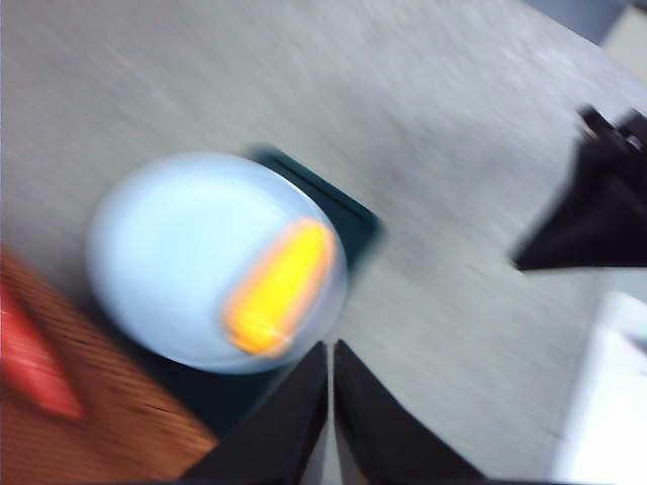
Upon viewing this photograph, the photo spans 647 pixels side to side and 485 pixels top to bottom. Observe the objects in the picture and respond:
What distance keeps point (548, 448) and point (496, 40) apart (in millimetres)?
596

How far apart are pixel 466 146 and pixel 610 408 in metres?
0.33

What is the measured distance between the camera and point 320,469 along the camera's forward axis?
0.11m

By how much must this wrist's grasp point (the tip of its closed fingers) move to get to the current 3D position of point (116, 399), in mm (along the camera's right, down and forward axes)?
(-156, 84, 211)

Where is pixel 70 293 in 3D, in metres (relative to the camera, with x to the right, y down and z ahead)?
(-0.224, 0.043, 0.397)

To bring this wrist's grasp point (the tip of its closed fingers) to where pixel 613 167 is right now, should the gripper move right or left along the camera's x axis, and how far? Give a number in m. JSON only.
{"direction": "right", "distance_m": 0.161}

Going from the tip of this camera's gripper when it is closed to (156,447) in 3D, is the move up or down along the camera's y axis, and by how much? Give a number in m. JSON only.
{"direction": "down", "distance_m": 0.114}

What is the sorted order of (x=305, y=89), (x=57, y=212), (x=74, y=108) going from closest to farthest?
1. (x=57, y=212)
2. (x=74, y=108)
3. (x=305, y=89)

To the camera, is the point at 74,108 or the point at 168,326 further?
the point at 74,108

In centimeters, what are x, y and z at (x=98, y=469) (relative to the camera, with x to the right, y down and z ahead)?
(-16.6, 16.2, 32.9)

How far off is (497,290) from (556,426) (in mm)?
137

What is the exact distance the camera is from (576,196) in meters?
0.28

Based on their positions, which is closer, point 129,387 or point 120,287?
point 129,387

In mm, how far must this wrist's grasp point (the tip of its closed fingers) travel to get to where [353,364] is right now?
19

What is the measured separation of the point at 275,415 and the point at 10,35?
0.67 m

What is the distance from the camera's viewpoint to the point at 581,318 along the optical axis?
48.0cm

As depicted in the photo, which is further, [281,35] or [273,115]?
[281,35]

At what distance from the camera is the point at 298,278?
0.41 metres

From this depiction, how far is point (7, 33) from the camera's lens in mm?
555

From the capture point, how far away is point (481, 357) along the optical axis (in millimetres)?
438

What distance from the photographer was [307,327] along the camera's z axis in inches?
16.37

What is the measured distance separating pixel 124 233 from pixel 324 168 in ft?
0.73

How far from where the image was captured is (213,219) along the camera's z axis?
46.7 cm

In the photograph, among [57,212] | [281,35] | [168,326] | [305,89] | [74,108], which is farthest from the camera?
[281,35]

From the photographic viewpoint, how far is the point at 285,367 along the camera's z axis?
1.307ft

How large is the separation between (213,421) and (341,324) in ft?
0.45

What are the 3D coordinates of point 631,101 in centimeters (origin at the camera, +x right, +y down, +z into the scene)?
(45.7, -21.6, 70.2)
